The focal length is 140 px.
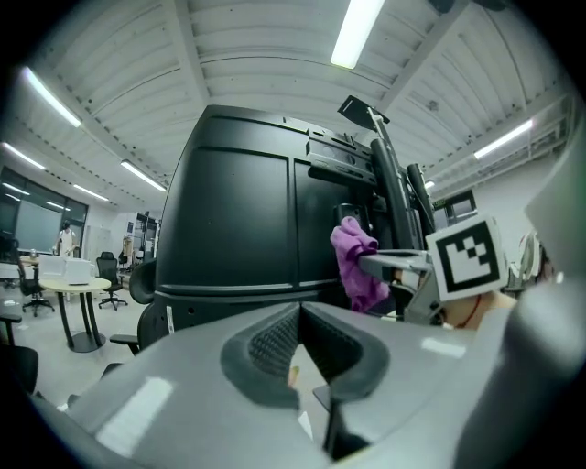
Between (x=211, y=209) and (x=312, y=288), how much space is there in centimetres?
26.8

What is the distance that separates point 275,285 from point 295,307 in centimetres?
17.5

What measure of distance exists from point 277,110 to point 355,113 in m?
1.354

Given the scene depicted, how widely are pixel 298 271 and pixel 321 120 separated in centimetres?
198.9

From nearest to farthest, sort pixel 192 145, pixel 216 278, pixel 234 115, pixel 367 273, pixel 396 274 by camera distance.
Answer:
pixel 396 274, pixel 367 273, pixel 216 278, pixel 192 145, pixel 234 115

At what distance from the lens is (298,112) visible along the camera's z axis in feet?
4.545

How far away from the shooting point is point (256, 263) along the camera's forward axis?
0.264 meters

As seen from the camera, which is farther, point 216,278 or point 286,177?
point 286,177

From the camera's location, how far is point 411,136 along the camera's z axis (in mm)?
1432

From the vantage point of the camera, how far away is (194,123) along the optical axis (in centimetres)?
127.0

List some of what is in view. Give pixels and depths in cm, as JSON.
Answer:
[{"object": "screen", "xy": [248, 220], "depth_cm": 27.7}, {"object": "cloth", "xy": [354, 262], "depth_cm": 21.8}]

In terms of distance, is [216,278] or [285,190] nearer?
[216,278]

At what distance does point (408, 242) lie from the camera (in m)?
0.260

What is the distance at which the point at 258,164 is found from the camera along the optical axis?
312 mm

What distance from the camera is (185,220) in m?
0.236

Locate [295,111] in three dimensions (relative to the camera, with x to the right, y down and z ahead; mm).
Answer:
(-13, -1487, 1372)

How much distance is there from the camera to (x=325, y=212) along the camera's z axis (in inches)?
13.49

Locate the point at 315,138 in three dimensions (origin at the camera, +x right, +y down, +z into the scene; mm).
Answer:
(43, -215, 280)
